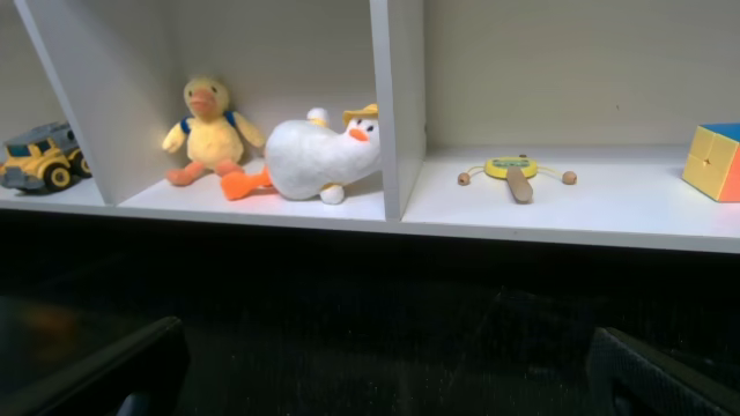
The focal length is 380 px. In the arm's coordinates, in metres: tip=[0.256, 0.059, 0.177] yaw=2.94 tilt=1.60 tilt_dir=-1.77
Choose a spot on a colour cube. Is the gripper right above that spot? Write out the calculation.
Colour cube: pixel (716, 163)
Spot straight below the gripper: below the picture
Gap right in the picture ≈ 0.273 m
Gap up in the picture ≈ 0.221 m
Picture right, in the arm's axes = (cos(yaw), sin(yaw)) = (cos(2.94), sin(2.94)) = (-0.980, 0.200)
Picture up, in the arm's axes = (-sin(yaw), cos(yaw)) = (-0.200, -0.980)
Move = gap right × picture right + gap up × picture up = 0.273 × (-0.980, 0.200) + 0.221 × (-0.200, -0.980) = (-0.312, -0.162) m
Goal = tip + move = (0.256, 0.059) + (-0.312, -0.162) = (-0.056, -0.103) m
Distance to move = √((-0.312)² + (-0.162)²) = 0.352 m
Lined up (within 0.02 m)? 0.352 ≥ 0.02, so no
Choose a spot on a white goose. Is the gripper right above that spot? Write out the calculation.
White goose: pixel (318, 156)
Spot straight below the gripper: below the picture
Gap right in the picture ≈ -0.054 m
Gap up in the picture ≈ 0.252 m
Picture right, in the arm's axes = (cos(yaw), sin(yaw)) = (cos(2.94), sin(2.94)) = (-0.980, 0.200)
Picture up, in the arm's axes = (-sin(yaw), cos(yaw)) = (-0.200, -0.980)
Move = gap right × picture right + gap up × picture up = -0.054 × (-0.980, 0.200) + 0.252 × (-0.200, -0.980) = (0.003, -0.258) m
Goal = tip + move = (0.256, 0.059) + (0.003, -0.258) = (0.259, -0.199) m
Distance to move = √(0.003² + (-0.258)²) = 0.258 m
Lined up (within 0.02 m)? 0.258 ≥ 0.02, so no
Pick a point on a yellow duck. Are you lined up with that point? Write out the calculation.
Yellow duck: pixel (209, 130)
Spot straight below the gripper: below the picture
Gap right in the picture ≈ -0.199 m
Gap up in the picture ≈ 0.366 m
Picture right, in the arm's axes = (cos(yaw), sin(yaw)) = (cos(2.94), sin(2.94)) = (-0.980, 0.200)
Picture up, in the arm's axes = (-sin(yaw), cos(yaw)) = (-0.200, -0.980)
Move = gap right × picture right + gap up × picture up = -0.199 × (-0.980, 0.200) + 0.366 × (-0.200, -0.980) = (0.122, -0.398) m
Goal = tip + move = (0.256, 0.059) + (0.122, -0.398) = (0.378, -0.339) m
Distance to move = √(0.122² + (-0.398)²) = 0.416 m
Lined up (within 0.02 m)? 0.416 ≥ 0.02, so no
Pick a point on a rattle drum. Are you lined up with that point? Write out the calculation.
Rattle drum: pixel (515, 173)
Spot straight below the gripper: below the picture
Gap right in the picture ≈ 0.128 m
Gap up in the picture ≈ 0.267 m
Picture right, in the arm's axes = (cos(yaw), sin(yaw)) = (cos(2.94), sin(2.94)) = (-0.980, 0.200)
Picture up, in the arm's axes = (-sin(yaw), cos(yaw)) = (-0.200, -0.980)
Move = gap right × picture right + gap up × picture up = 0.128 × (-0.980, 0.200) + 0.267 × (-0.200, -0.980) = (-0.179, -0.236) m
Goal = tip + move = (0.256, 0.059) + (-0.179, -0.236) = (0.077, -0.177) m
Distance to move = √((-0.179)² + (-0.236)²) = 0.296 m
Lined up (within 0.02 m)? 0.296 ≥ 0.02, so no
